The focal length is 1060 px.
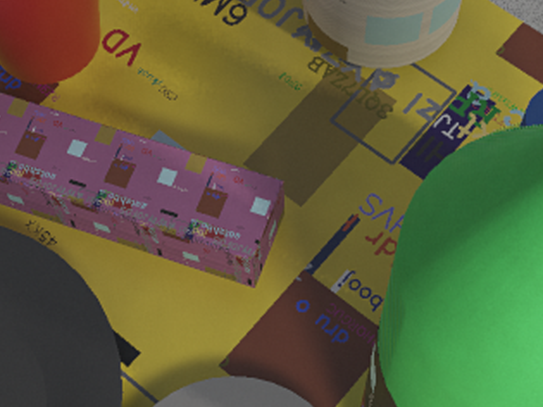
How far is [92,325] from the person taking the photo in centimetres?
52.0

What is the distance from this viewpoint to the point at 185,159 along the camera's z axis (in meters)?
0.54

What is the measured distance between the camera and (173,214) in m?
0.53

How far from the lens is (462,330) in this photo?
11.11 inches

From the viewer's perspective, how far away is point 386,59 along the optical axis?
590mm

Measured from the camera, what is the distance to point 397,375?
0.34m

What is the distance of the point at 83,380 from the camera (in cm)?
51.5

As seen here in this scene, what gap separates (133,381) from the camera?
52.9 centimetres
